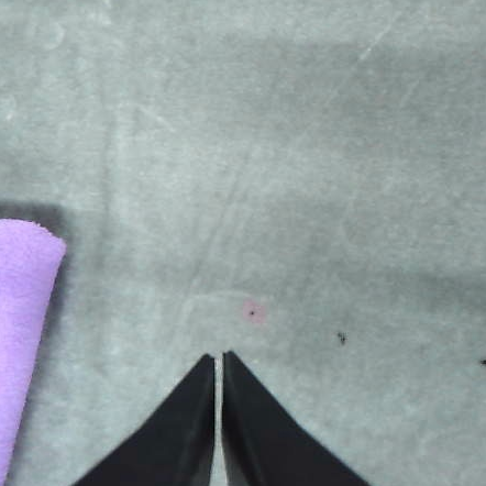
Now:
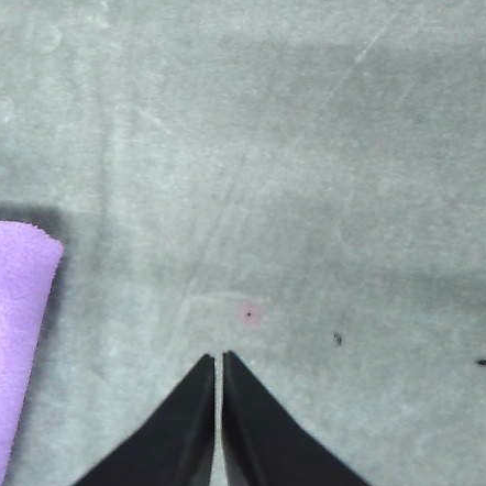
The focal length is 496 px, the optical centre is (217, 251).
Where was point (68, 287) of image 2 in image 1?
[71, 286]
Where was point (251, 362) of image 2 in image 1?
[254, 361]
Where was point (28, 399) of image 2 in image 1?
[30, 398]
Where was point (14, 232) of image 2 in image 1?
[17, 230]
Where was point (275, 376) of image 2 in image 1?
[278, 375]
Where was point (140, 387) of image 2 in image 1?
[142, 386]
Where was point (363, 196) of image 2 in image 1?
[367, 195]
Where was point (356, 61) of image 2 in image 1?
[361, 59]
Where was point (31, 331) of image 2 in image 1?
[33, 329]
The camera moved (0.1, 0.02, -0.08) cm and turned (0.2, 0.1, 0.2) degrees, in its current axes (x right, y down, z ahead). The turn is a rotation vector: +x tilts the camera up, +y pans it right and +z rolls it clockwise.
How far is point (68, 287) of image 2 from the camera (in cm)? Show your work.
In image 1: (71, 286)
Lens distortion: small
Without the rotation = (71, 286) rotated by (-0.2, -0.1, -0.2) degrees = (70, 288)
Shift in x = 70 − 68 = 2 px, too small to triangulate
Depth ≈ 22.5 cm
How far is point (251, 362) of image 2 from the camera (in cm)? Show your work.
In image 1: (254, 361)
Lens distortion: small
Without the rotation = (254, 361) rotated by (-0.2, -0.1, -0.2) degrees = (254, 363)
Shift in x = 254 − 251 = 3 px, too small to triangulate
Depth ≈ 20.3 cm
